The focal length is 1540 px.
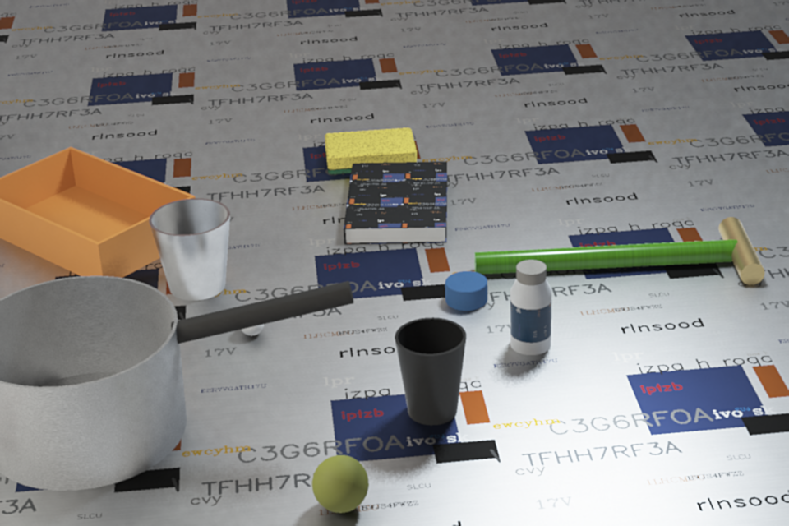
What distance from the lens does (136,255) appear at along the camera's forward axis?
177.0cm

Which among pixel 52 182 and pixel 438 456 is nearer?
pixel 438 456

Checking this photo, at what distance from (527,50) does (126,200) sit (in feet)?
2.346

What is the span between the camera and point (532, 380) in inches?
61.00

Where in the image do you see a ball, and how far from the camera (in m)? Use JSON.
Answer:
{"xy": [340, 483], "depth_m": 1.348}

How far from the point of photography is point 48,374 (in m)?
1.568

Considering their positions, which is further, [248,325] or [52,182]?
[52,182]

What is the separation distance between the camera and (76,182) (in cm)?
196.7

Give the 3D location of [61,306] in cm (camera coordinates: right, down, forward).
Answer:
(-33.3, 4.4, 154.3)

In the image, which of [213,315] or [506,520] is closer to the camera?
[506,520]

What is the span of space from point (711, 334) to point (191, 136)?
81.5cm

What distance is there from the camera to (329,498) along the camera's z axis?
1.352 metres

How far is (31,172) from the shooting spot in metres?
1.908

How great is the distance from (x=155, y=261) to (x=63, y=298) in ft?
0.857

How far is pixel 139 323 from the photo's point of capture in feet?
5.063

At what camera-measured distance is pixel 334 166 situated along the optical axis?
197.1 centimetres

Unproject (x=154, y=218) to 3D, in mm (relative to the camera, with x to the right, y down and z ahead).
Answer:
(-265, -50, 1706)

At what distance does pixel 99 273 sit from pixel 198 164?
318mm

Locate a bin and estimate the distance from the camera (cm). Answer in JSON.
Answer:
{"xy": [84, 209], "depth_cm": 190.9}
